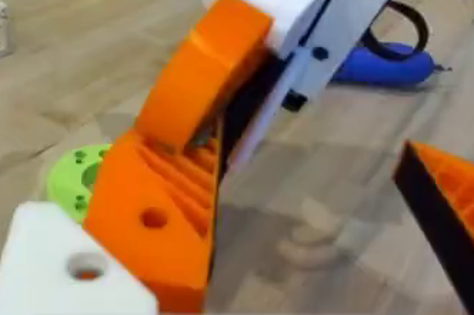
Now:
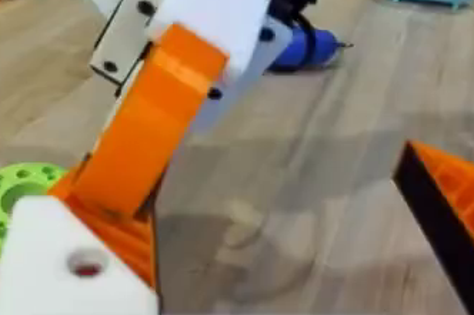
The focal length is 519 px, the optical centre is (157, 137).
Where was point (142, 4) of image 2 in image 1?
out of view
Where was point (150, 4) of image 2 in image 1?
out of view
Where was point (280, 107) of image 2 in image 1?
[366, 123]
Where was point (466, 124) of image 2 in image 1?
out of view
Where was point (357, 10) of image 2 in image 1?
[460, 35]
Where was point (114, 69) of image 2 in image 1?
hidden
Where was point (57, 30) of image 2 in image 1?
[149, 22]
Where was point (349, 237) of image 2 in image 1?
[426, 263]
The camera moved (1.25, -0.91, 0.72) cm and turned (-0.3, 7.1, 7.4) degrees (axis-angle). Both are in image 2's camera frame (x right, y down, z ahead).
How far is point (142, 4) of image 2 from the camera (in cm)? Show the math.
In image 1: out of view, so can't triangulate
Depth by eye ≈ 21.4 cm
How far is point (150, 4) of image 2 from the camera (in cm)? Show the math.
In image 1: out of view, so can't triangulate
Depth by eye ≈ 21.3 cm
